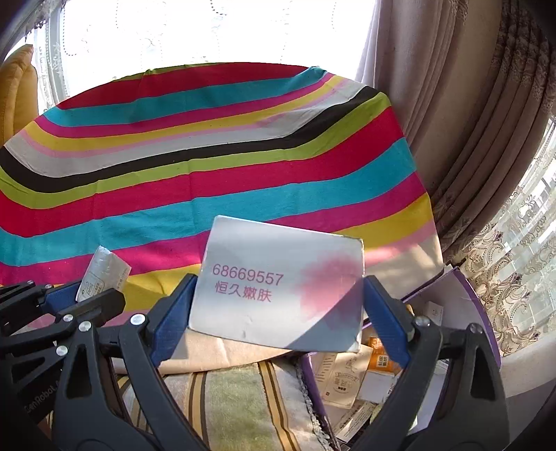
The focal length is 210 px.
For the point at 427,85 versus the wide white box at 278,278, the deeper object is the point at 427,85.
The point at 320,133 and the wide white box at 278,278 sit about 0.377 metres from each other.
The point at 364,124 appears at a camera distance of 0.363 metres.
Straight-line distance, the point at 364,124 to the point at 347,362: 0.401 metres.
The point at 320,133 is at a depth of 0.411 metres.
